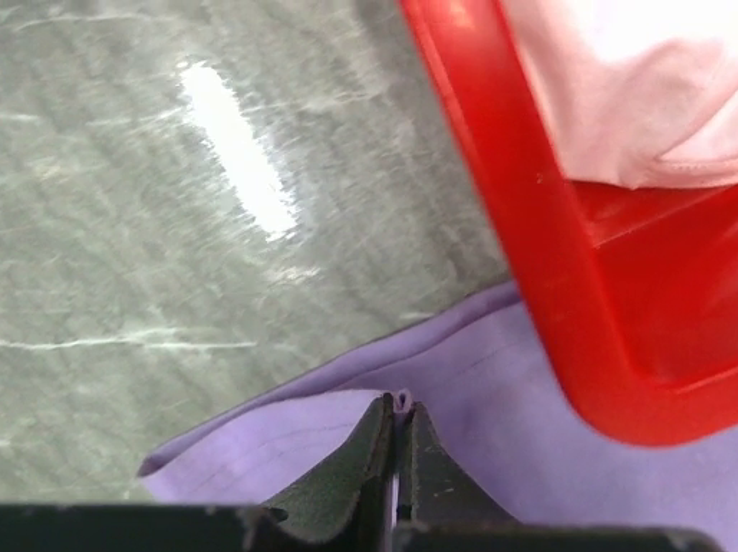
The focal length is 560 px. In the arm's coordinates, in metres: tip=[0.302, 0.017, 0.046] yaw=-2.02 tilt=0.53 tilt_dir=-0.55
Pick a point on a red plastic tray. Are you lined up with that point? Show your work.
Red plastic tray: at (697, 286)
Where the gripper would land: (402, 362)
Gap right in the picture ≈ 0.076 m
Gap up in the picture ≈ 0.033 m
Picture right, in the arm's axes = (cos(yaw), sin(yaw)) = (cos(-2.02), sin(-2.02)) = (-0.434, -0.901)
Picture up, in the arm's axes = (-sin(yaw), cos(yaw)) = (0.901, -0.434)
Move = gap right × picture right + gap up × picture up = 0.076 × (-0.434, -0.901) + 0.033 × (0.901, -0.434) = (-0.003, -0.083) m
Target = tip + move = (0.302, 0.017) + (-0.003, -0.083) = (0.299, -0.066) m
Length of the move = √((-0.003)² + (-0.083)²) = 0.083 m
Lined up (within 0.02 m)? 0.083 ≥ 0.02, so no
